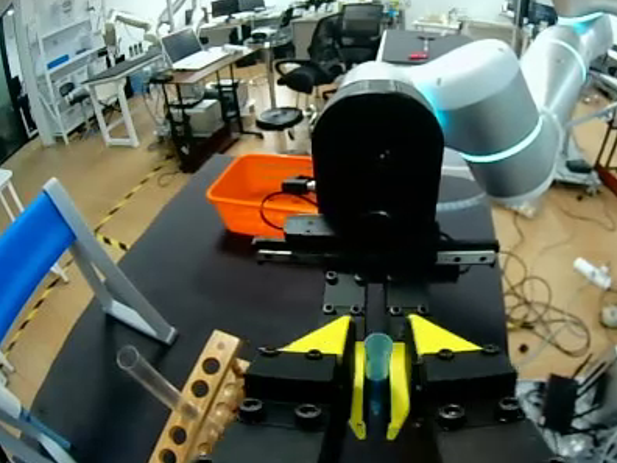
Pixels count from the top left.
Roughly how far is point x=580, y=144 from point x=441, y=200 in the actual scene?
2.68 metres

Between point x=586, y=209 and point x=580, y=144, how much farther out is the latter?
Just about 0.58 metres.

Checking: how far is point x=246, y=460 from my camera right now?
0.06 metres, roughly.

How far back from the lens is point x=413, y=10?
Around 3.86 metres.

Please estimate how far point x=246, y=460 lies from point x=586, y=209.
Around 2.30 metres, point to point.

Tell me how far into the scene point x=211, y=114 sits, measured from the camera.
Looks like 2.54 metres.

